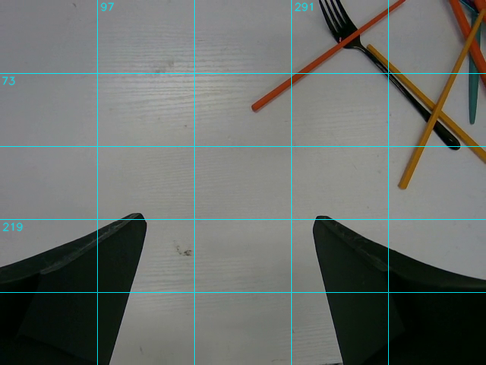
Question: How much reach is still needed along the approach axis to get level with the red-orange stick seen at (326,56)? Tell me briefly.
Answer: Approx. 0.206 meters.

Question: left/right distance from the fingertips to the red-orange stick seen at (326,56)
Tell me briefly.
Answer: My estimate is 0.092 meters right.

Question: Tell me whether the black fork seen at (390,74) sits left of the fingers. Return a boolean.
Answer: false

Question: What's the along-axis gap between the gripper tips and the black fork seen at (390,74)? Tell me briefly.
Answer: Estimated 0.196 meters.

